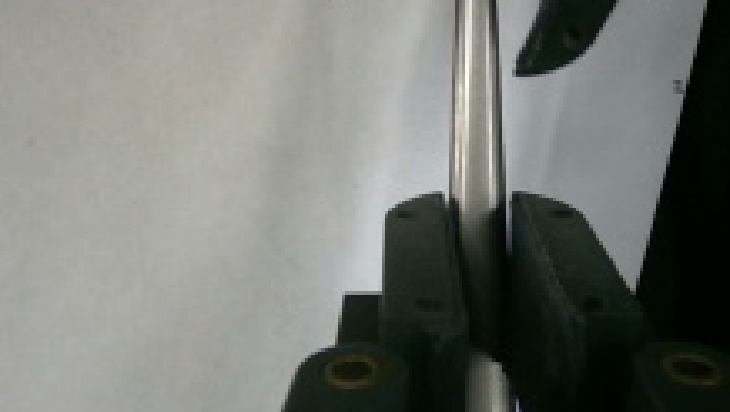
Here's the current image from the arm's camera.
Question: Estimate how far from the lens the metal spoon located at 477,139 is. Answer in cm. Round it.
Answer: 9

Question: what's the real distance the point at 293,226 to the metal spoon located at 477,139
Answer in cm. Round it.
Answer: 8

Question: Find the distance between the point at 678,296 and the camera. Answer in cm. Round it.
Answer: 19

